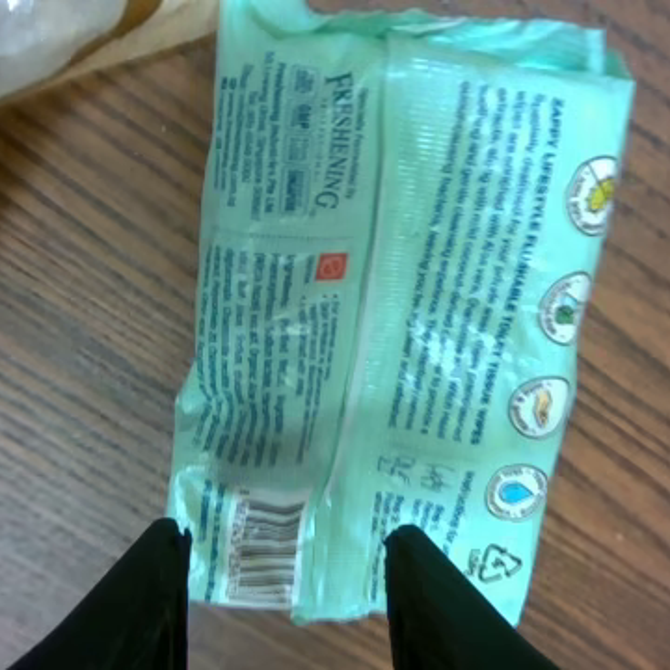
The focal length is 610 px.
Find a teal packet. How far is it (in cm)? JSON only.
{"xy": [417, 147], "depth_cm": 9.0}
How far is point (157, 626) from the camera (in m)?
0.076
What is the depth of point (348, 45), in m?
0.087
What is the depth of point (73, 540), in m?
0.136
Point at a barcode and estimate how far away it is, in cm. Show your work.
Location: (265, 533)
Endpoints: (230, 546), (297, 553)
Size in the image = sqrt((297 - 230)^2 + (553 - 546)^2) = 67 px
True size: about 1.3 cm
Depth = focal length * true size / size in the image = 610 * 1.3 / 67 = 11.8 cm
